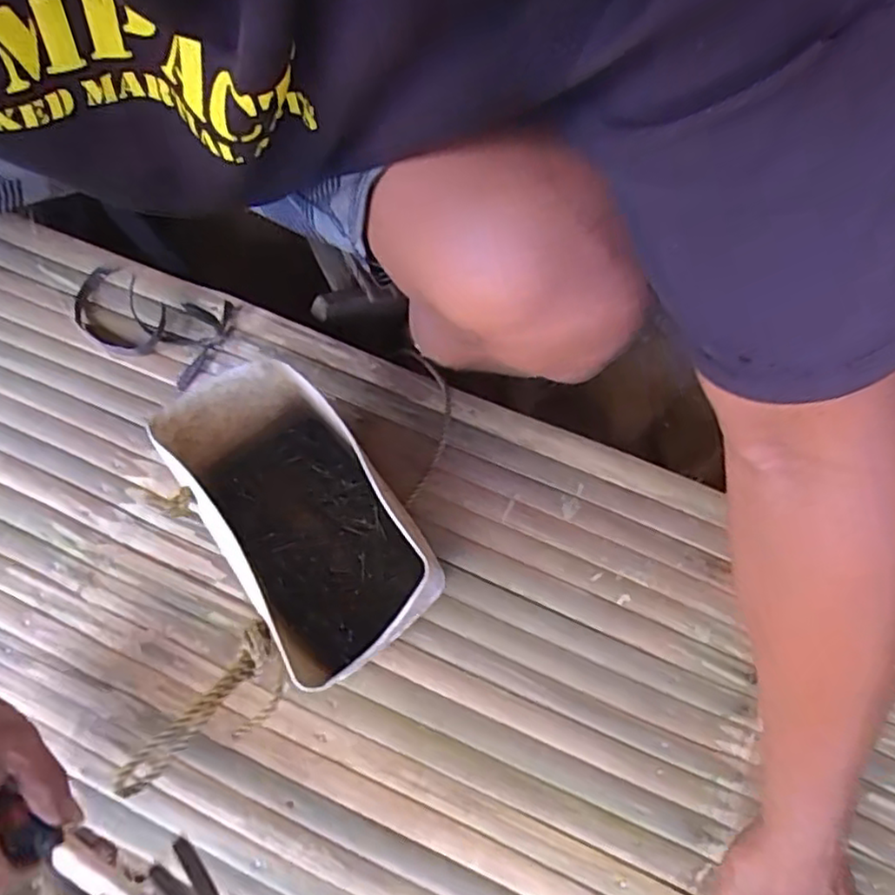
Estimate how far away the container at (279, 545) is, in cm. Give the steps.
Endpoints: (219, 374), (383, 651)
Real span ≈ 21.8 cm
Span in the image = sqrt((383 - 219)^2 + (651 - 374)^2) = 322 px
Focal length ≈ 680 px
Distance = focal length * real span / span in the image = 680 * 21.8 / 322 = 46.0 cm
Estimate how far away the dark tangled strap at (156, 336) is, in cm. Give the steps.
Endpoints: (84, 279), (217, 353)
Real span ≈ 12.7 cm
Span in the image = sqrt((217 - 84)^2 + (353 - 279)^2) = 152 px
Distance = focal length * real span / span in the image = 680 * 12.7 / 152 = 56.8 cm
